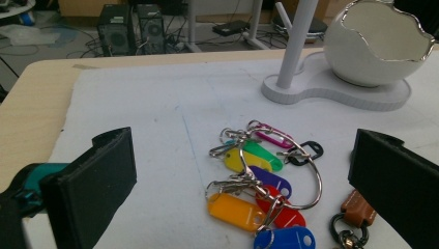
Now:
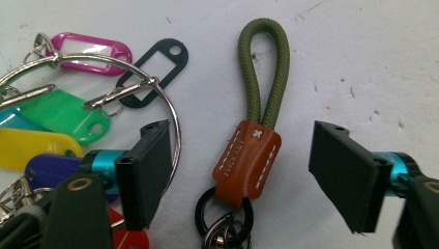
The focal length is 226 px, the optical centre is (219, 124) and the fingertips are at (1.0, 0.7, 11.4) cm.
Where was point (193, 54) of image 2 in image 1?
[325, 152]
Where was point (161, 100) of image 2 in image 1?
[310, 165]
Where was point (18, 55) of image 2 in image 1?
[238, 126]
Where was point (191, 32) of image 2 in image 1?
[323, 143]
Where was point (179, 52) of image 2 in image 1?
[318, 148]
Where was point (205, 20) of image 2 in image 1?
[331, 140]
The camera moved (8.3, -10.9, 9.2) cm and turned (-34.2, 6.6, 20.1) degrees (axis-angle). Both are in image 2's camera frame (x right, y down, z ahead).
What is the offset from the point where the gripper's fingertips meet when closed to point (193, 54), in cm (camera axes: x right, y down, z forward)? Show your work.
Same point in image 1: (325, 152)
Lens distortion: small
Corrected for the turn = (325, 152) rotated by (34.2, -6.6, -20.1) degrees = (287, -28)
Disparity in x = 287 - 193 = 94 px
Pixels from centre = 287 - 219 = 68 px
Depth = (focal length * move right - pixels from centre * move ahead) / disparity = (226 * 8.3 - 68 * 9.2) / 94 = (1875.8 - 625.6) / 94 = 1250.2 / 94 = 13.3 cm
Right of the camera = (x - centre x) * depth / focal length = (193 - 219) * 13.3 / 226 = -1.5 cm
Down from the camera = (y - centre y) * depth / focal length = (54 - 124) * 13.3 / 226 = -4.1 cm
From the fingertips = (right, down, depth) - fingertips = (-1.5, -4.1, 13.3) - (1.0, 0.7, 11.4) = (-2.5, -4.8, 1.9) cm
If I closed now, would that point be between the fingertips? no
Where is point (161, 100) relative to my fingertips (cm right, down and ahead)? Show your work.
Same point in image 1: (310, 165)
Lens distortion: small
Corrected for the turn = (310, 165) rotated by (34.2, -6.6, -20.1) degrees = (273, -6)
Disparity in x = 273 - 161 = 112 px
Pixels from centre = 273 - 219 = 54 px
Depth = (focal length * move right - pixels from centre * move ahead) / disparity = (226 * 8.3 - 54 * 9.2) / 112 = (1875.8 - 496.8) / 112 = 1379 / 112 = 12.3 cm
Right of the camera = (x - centre x) * depth / focal length = (161 - 219) * 12.3 / 226 = -3.2 cm
Down from the camera = (y - centre y) * depth / focal length = (100 - 124) * 12.3 / 226 = -1.3 cm
From the fingertips = (right, down, depth) - fingertips = (-3.2, -1.3, 12.3) - (1.0, 0.7, 11.4) = (-4.2, -2.0, 0.9) cm
If I closed now, would that point be between the fingertips? no
